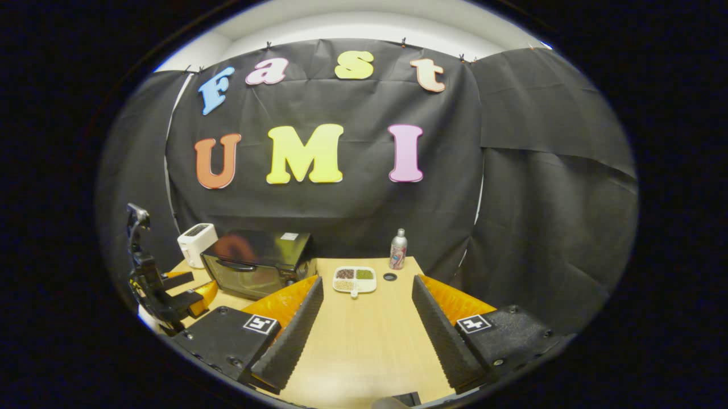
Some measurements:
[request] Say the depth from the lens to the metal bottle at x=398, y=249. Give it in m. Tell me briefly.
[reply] It's 0.695 meters away.
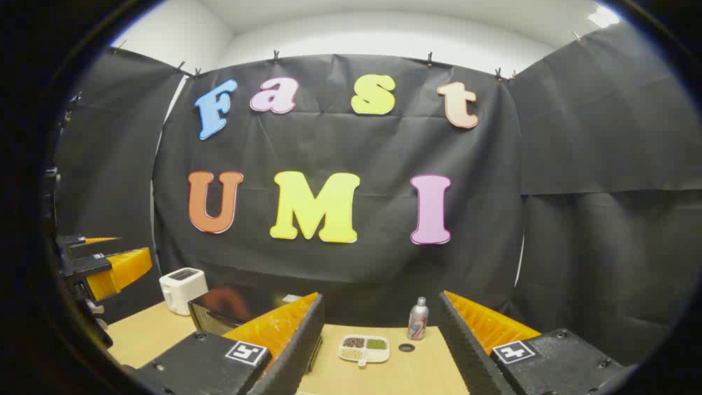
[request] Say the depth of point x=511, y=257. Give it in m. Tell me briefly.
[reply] It's 0.779 meters away.
